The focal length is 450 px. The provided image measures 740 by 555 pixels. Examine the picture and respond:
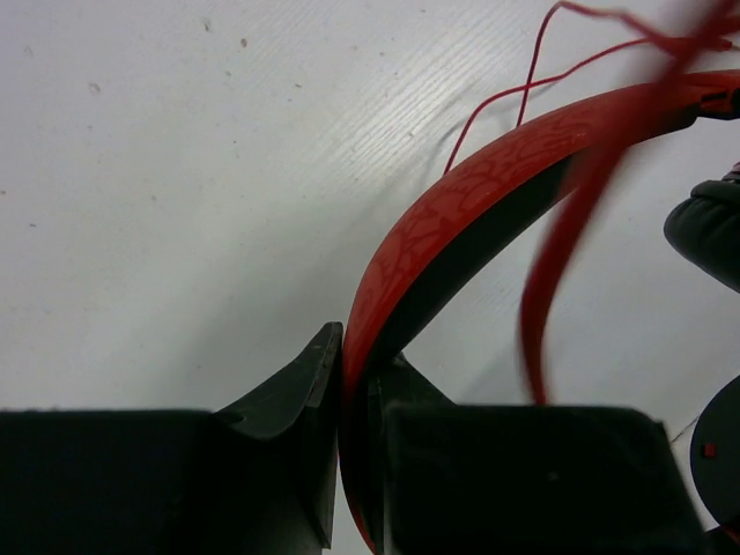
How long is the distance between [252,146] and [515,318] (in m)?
0.245

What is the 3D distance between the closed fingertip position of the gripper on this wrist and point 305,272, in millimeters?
204

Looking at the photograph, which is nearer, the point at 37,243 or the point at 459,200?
the point at 459,200

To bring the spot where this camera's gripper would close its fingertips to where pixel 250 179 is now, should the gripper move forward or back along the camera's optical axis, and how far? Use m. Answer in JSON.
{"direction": "forward", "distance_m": 0.182}

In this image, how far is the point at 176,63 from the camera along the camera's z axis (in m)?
0.314

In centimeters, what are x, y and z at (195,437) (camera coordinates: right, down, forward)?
(-1.4, 1.2, 3.6)

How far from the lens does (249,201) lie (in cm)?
33.4

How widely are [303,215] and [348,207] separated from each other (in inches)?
1.36

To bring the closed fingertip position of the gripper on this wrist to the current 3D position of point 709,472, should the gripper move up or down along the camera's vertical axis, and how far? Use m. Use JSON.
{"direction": "down", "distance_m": 0.055}

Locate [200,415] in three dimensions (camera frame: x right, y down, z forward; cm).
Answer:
(-1.5, 1.1, 3.8)

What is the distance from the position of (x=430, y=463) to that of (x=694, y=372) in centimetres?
46.8

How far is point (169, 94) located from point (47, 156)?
9.5 cm

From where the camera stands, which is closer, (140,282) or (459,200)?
(459,200)

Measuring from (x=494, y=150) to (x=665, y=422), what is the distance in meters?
0.416

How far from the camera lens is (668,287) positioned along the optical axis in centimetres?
38.4

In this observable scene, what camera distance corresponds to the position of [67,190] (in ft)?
1.042

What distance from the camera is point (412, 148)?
1.122ft

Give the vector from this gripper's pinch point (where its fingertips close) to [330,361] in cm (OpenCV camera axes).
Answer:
(-0.4, 0.2, -4.1)

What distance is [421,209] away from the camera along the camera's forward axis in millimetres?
104

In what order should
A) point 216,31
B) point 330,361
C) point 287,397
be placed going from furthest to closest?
point 216,31 → point 330,361 → point 287,397

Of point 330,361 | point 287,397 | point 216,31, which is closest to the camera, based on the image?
point 287,397

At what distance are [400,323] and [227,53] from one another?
297 mm

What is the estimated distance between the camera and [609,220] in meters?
0.369

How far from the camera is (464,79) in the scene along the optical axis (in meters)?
0.339

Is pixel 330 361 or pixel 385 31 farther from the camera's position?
pixel 385 31

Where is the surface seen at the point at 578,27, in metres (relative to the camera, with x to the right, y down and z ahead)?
(0.158, -0.197, 0.343)

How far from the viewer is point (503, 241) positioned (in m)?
0.096
